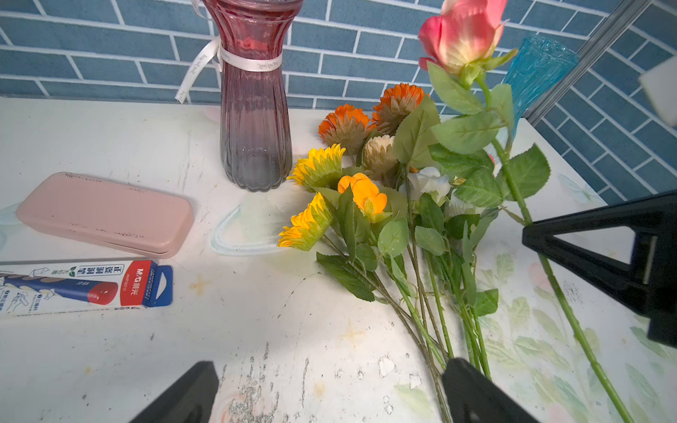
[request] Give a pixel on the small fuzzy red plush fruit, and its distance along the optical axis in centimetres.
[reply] Not in view.
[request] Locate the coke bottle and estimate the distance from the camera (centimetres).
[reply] Coke bottle not visible.
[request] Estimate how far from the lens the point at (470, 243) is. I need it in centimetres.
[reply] 32.0 cm.
